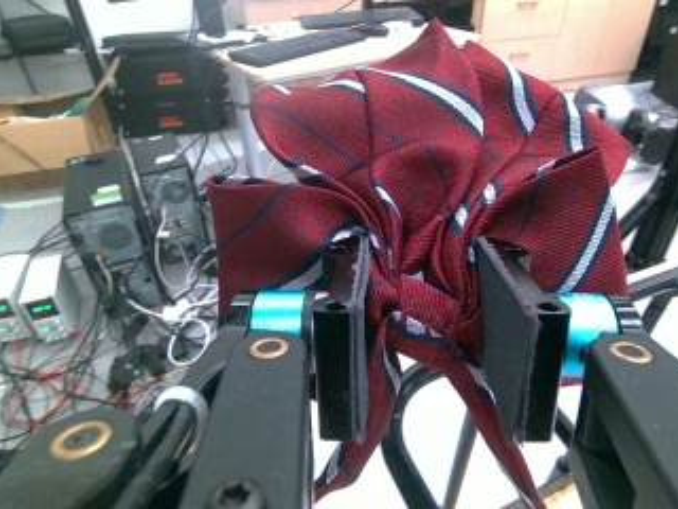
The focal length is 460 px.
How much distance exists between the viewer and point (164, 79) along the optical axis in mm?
2362

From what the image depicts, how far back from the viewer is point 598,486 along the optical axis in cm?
6.5

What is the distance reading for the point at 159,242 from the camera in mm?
1446

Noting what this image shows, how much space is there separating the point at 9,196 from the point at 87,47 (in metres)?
0.79

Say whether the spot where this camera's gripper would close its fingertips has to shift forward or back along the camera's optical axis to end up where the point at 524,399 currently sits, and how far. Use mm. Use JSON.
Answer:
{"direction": "back", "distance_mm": 38}

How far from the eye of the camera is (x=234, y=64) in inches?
47.59

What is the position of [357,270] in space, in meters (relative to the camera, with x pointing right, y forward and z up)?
(0.004, 0.088, -0.003)

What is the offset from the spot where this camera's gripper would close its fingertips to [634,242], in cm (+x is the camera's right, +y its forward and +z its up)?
(94.0, 129.8, 4.4)

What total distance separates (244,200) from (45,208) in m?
2.20

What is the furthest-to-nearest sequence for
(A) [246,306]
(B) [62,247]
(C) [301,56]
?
1. (B) [62,247]
2. (C) [301,56]
3. (A) [246,306]

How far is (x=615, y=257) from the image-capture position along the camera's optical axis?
0.315 ft

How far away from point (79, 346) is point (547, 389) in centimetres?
146.3

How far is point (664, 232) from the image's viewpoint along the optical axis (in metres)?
1.32

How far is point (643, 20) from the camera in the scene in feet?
9.77

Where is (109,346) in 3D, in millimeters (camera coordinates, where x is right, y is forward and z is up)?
(-625, 1304, -252)

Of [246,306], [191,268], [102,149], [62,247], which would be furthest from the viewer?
[102,149]

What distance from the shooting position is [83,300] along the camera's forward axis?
147.2cm

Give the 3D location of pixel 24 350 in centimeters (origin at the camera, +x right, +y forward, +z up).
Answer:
(-85.0, 130.9, -26.2)

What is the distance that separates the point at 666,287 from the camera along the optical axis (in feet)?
0.57

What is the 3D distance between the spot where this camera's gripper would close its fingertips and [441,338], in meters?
0.02

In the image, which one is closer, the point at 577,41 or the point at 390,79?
the point at 390,79

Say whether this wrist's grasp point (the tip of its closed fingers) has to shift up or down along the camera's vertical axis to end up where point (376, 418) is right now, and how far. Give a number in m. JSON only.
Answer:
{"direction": "down", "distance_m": 0.027}

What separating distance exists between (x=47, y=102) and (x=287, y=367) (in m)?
2.54

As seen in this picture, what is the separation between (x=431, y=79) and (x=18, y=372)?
1466 mm

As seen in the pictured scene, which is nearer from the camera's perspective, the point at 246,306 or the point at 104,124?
the point at 246,306

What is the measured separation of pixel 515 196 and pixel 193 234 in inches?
61.03

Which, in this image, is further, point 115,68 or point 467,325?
point 115,68
